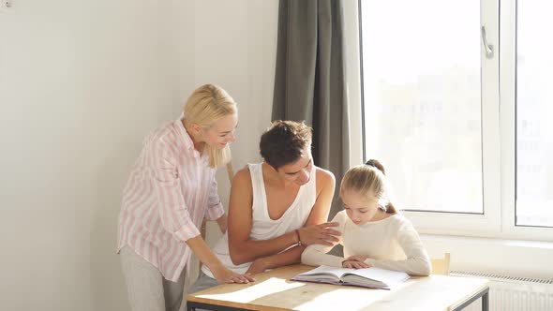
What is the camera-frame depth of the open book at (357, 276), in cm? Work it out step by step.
Opposite edges: (300, 273), (404, 282)
Physical span parallel to the image plane ≈ 33.9 cm
Span in the image = √((404 − 300)² + (282 − 273)²) = 104 px
Focal length ≈ 630 px
Depth = focal length × physical span ÷ span in the image = 630 × 33.9 ÷ 104 = 205.4 cm
